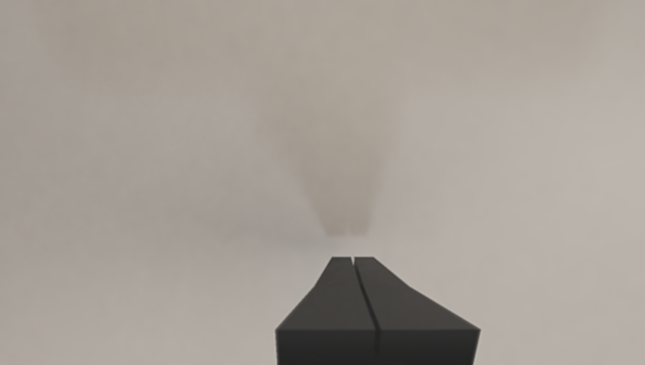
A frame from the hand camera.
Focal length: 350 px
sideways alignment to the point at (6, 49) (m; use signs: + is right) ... -0.093
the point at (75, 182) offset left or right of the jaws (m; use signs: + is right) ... -0.084
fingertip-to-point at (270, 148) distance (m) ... 0.043
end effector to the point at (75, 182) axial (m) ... 0.007
